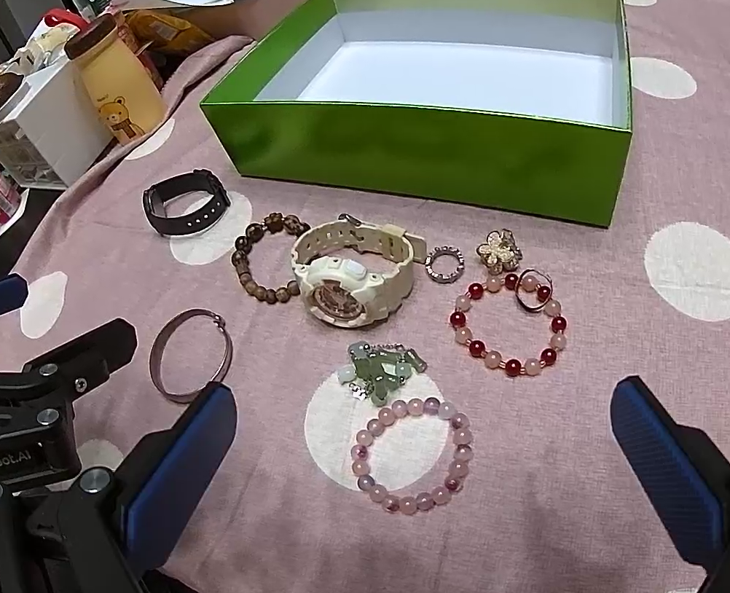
camera-to-pixel (190,79) distance: 44.4 cm.
the jade charm at (380,368) camera distance: 21.9 cm.
deeper of pixel (516,417) and pixel (540,111): Pixel (540,111).
viewer distance to the cream watch at (352,277): 21.6 cm.
spatial distance the empty green box at (418,149) to the cream watch at (352,277): 8.5 cm.
sensor-to-empty green box at (418,149) distance: 24.2 cm.
pixel (592,384) depth (from camera): 19.4 cm.
